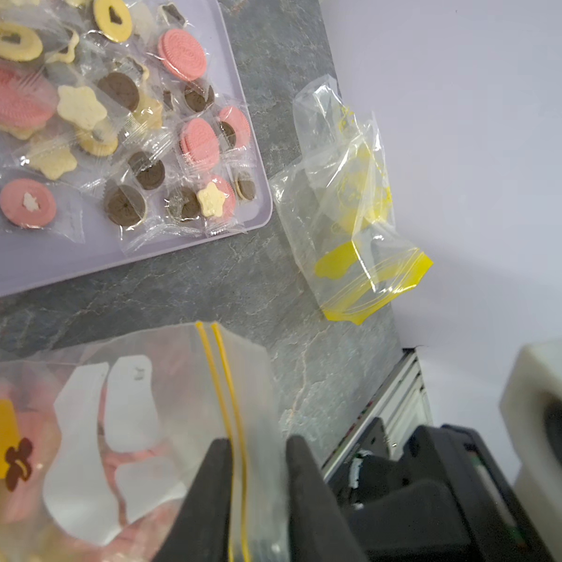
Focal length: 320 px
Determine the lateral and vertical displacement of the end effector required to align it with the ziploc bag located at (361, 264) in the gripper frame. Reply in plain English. Move 12.9 cm to the right and 6.7 cm down.
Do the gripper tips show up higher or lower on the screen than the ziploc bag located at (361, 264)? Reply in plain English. The gripper tips are lower in the photo.
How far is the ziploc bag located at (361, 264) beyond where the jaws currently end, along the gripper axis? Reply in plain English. 27.4 cm more.
